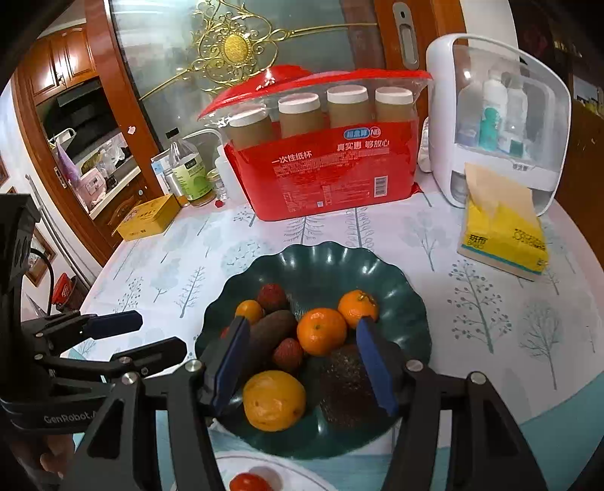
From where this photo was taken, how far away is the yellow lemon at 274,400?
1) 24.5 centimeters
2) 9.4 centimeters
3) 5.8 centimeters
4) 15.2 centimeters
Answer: 4) 15.2 centimeters
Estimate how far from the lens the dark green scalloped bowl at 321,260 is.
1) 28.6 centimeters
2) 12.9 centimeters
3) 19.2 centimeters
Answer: 1) 28.6 centimeters
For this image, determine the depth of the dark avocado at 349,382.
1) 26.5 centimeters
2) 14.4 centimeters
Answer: 2) 14.4 centimeters
